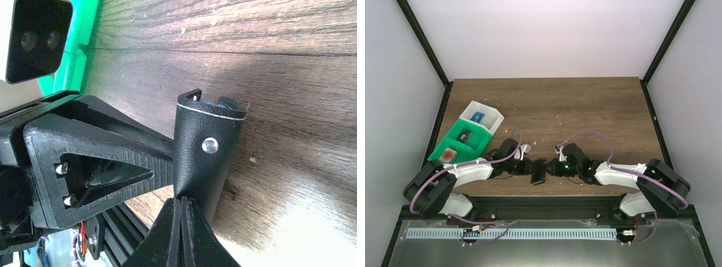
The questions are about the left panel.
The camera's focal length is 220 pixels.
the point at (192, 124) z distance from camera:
8.7cm
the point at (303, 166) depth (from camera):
11.4cm
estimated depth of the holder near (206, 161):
8.9cm
